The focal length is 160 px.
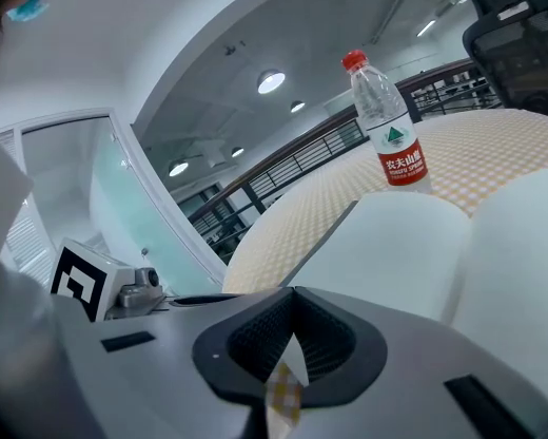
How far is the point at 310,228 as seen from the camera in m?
0.320

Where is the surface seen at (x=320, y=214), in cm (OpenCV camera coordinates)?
(10.3, -1.0, 34.1)

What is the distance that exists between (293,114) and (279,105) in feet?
1.698

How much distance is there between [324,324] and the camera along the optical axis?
3.01 inches

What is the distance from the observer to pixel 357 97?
0.500 ft

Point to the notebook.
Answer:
(465, 248)

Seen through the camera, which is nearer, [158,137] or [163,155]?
[158,137]

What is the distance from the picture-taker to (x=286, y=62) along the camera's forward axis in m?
2.849

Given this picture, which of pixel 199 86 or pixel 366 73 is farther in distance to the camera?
pixel 199 86

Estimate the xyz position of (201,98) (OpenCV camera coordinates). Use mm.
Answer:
(-1686, -2634, 2882)

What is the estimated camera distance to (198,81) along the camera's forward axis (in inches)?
93.69

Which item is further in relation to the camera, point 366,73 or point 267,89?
point 267,89

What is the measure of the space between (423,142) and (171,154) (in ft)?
16.929

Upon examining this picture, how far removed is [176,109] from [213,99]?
88.7 centimetres

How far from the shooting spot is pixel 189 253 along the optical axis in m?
1.416

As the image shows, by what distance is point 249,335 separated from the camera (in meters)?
0.071

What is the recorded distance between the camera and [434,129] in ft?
1.026

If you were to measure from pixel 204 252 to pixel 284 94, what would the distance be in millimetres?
4653
